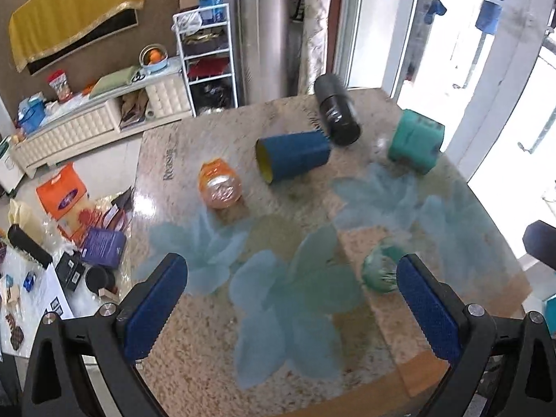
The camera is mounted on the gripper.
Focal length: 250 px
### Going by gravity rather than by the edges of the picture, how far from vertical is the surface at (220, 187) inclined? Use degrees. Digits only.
15

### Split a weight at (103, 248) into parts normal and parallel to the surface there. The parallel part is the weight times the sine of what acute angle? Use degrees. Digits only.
2

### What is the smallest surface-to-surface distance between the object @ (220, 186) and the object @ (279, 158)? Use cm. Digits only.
4.7

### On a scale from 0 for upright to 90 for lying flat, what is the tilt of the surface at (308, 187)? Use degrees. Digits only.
90

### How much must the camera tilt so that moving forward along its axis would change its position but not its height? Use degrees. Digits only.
57

